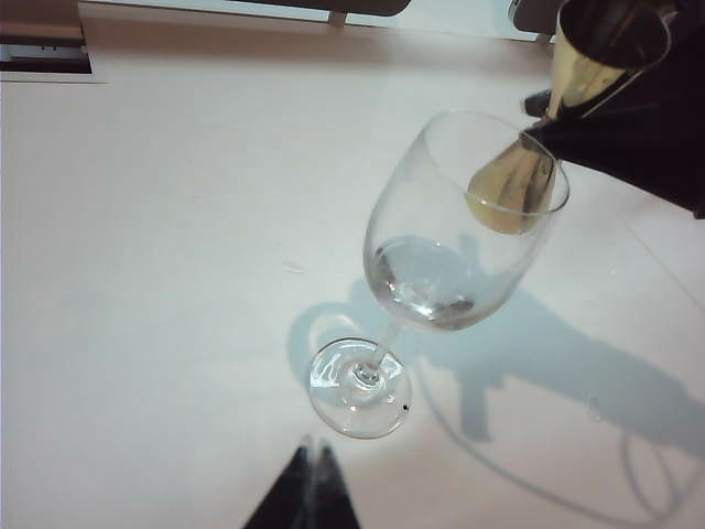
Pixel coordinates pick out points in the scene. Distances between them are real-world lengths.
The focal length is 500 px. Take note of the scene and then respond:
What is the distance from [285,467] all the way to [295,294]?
5.06 inches

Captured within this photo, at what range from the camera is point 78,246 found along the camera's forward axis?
35.4 cm

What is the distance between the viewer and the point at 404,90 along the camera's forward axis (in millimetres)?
631

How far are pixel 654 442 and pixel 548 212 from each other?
0.300 m

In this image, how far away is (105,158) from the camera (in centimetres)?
41.3

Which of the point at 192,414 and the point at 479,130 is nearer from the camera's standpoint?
the point at 479,130

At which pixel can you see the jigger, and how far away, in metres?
(510, 190), 0.225 metres

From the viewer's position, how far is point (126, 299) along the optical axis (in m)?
0.338

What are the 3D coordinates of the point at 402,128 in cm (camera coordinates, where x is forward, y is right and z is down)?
(57.6, 4.7, -15.9)

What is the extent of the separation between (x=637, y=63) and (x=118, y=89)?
443 mm

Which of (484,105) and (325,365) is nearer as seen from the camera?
(325,365)

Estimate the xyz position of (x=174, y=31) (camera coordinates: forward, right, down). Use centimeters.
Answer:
(56.4, -21.0, -26.3)

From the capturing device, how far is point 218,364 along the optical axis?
1.075 feet

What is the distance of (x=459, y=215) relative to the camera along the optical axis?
0.191m

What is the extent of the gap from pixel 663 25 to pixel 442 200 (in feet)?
0.373

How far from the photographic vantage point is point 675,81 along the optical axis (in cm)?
20.8

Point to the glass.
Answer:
(452,244)

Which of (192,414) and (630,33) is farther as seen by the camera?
(192,414)

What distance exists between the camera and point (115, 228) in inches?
14.63
